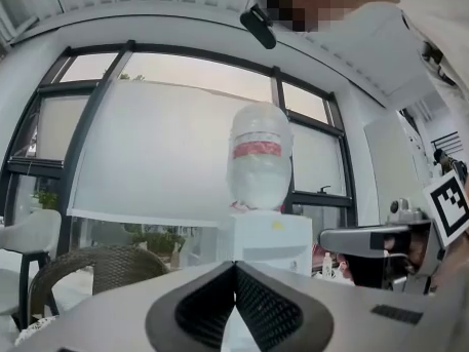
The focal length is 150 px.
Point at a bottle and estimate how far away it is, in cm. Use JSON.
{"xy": [261, 137], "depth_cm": 56.9}
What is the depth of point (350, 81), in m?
1.53
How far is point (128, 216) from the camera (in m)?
0.91
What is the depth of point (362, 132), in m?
1.35
